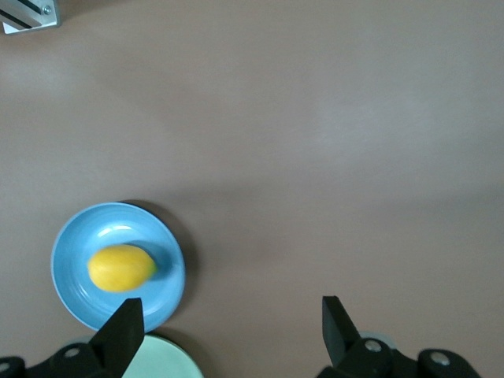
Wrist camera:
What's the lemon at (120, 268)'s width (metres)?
0.083 meters
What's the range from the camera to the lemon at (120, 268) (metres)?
0.400 meters
